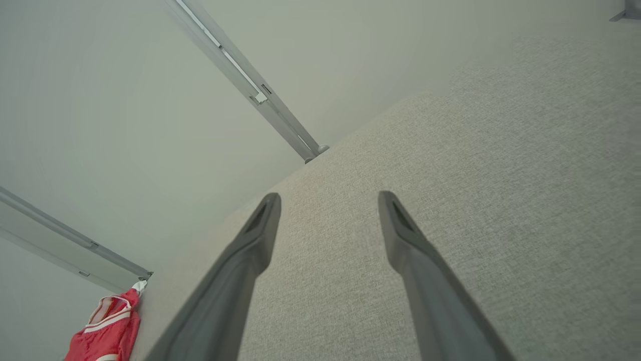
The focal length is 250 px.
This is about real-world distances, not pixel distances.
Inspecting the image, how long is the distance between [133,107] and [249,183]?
1.377ft

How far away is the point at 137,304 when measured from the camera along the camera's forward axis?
558 millimetres

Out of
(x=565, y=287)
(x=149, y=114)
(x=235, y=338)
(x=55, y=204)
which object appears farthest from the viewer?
(x=55, y=204)

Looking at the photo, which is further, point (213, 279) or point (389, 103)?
point (389, 103)

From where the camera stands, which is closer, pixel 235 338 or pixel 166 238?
pixel 235 338

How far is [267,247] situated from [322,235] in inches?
8.51

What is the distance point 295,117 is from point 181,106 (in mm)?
344

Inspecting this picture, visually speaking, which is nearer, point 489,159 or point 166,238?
point 489,159

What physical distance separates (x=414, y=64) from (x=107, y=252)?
1429 millimetres

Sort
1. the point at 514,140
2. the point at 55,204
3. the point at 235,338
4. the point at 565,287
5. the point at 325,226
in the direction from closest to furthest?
1. the point at 235,338
2. the point at 565,287
3. the point at 514,140
4. the point at 325,226
5. the point at 55,204

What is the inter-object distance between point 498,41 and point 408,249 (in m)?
0.45

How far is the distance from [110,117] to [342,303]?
35.28 inches

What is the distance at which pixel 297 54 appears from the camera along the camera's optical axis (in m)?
0.67

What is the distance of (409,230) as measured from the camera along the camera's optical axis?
0.278 feet

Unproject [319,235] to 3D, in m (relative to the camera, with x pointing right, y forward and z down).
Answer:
(0.000, 0.300, 0.068)

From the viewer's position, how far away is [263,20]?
62.4cm

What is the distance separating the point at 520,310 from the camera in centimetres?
14.8

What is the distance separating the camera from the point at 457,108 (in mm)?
309

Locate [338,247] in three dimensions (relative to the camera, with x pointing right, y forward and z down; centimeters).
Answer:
(2.1, 26.9, 7.4)

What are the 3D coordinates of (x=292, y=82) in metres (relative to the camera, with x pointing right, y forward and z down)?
(-0.079, 0.716, -0.281)

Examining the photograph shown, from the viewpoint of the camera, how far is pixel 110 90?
2.276ft

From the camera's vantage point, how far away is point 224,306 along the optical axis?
0.06 meters

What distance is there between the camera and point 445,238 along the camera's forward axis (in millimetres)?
205
